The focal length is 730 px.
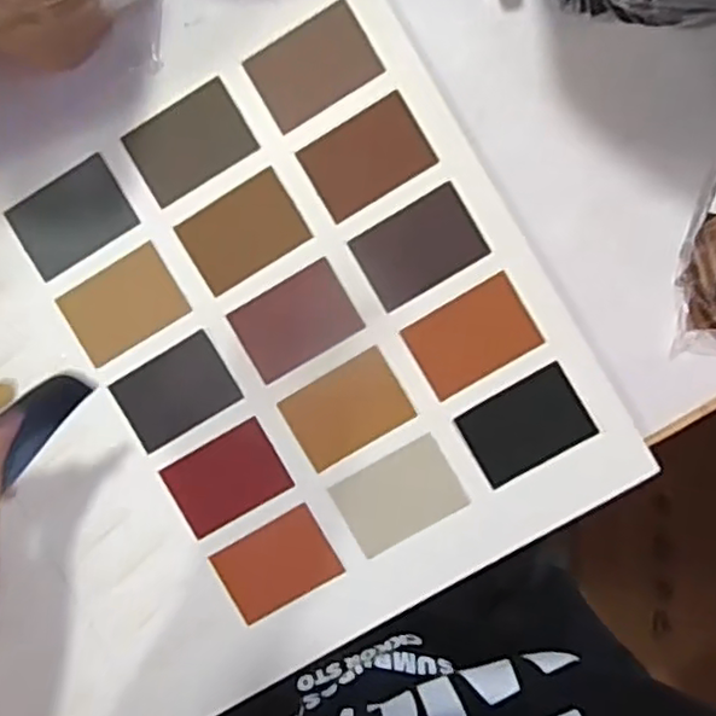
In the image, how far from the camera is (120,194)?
42.3cm

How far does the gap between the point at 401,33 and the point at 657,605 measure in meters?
0.834

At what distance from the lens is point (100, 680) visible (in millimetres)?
415

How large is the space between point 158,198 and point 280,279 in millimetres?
86

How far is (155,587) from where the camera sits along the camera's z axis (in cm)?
42.1

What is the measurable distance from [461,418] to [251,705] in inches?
8.59

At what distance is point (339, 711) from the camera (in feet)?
1.324

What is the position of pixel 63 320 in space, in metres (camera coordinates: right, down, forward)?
(-0.179, -0.021, 0.420)

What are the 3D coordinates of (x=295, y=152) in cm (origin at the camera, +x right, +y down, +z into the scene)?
(-4.1, -11.6, 43.2)

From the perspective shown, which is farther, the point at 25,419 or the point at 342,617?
the point at 342,617

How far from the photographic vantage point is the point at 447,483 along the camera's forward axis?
1.426 feet

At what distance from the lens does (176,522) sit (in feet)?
1.388

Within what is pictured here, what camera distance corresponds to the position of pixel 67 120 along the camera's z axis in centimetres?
41.5

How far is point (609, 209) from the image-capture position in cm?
45.8

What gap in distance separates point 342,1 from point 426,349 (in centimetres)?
20.3

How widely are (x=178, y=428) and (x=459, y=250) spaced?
19.3 centimetres

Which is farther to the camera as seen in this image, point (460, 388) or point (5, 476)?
point (460, 388)

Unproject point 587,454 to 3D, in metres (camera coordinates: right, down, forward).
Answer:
(0.124, 0.058, 0.440)

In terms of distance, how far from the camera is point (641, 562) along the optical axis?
1023mm

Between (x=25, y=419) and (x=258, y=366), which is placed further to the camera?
(x=258, y=366)

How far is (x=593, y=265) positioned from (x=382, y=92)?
158mm
